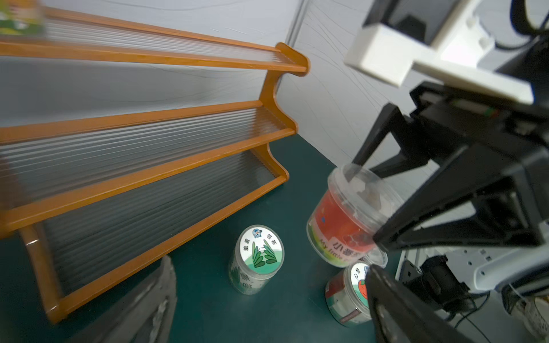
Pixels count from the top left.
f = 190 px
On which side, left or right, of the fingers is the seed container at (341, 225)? right
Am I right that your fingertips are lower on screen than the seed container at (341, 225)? yes
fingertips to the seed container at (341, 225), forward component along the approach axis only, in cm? 4.8 centimetres
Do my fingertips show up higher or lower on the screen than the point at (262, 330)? higher
